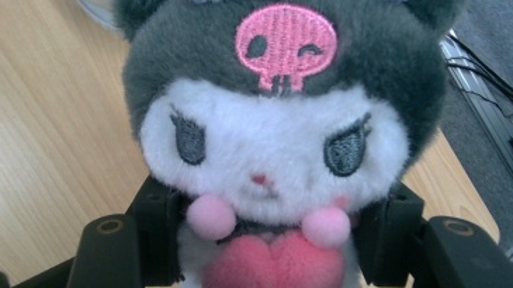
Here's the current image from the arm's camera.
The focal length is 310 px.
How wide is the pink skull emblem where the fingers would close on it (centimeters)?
1.7
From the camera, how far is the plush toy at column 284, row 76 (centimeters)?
6.4
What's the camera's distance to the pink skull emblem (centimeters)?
6.2
